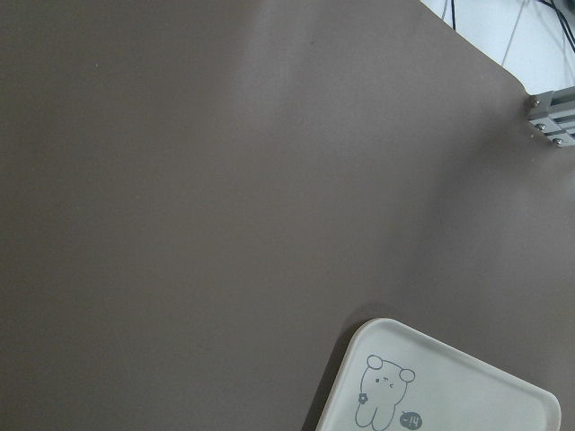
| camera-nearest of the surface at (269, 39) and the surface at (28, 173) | the surface at (28, 173) |
